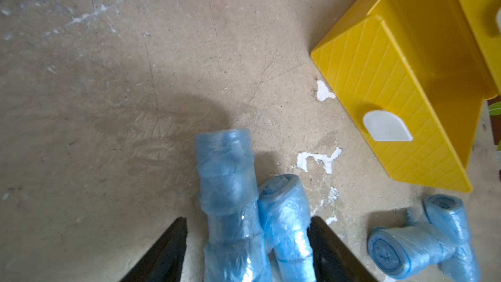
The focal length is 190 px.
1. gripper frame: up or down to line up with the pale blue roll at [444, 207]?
down
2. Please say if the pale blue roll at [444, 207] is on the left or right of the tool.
right
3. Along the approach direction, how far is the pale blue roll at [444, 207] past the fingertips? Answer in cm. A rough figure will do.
11
